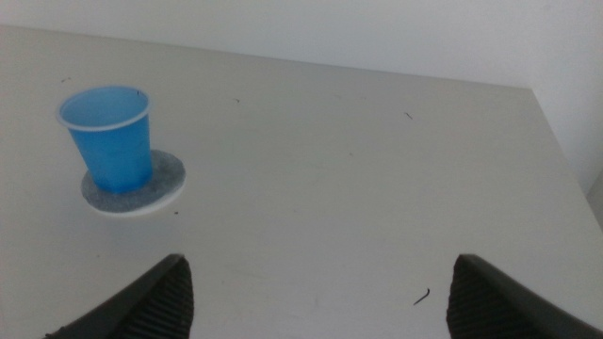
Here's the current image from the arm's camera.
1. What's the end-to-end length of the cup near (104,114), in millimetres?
About 92 mm.
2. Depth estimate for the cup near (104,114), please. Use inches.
About 14.9 in.
